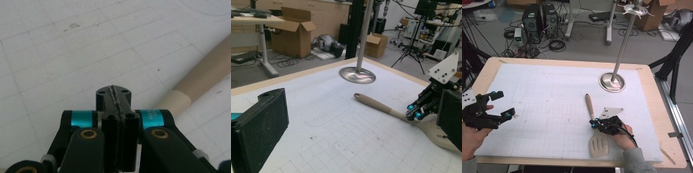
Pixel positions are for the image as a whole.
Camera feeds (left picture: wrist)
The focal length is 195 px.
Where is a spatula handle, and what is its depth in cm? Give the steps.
Position in the image: (224, 60)
Edges: (206, 55), (225, 77)
Span in pixels = √((225 - 206)² + (77 - 55)²) = 29 px
True span ≈ 2.2 cm
Distance from the camera = focal length · true span / span in pixels = 195 · 2.2 / 29 = 14.8 cm
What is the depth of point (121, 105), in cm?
7.9
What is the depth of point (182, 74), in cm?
14.6
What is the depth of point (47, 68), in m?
0.148
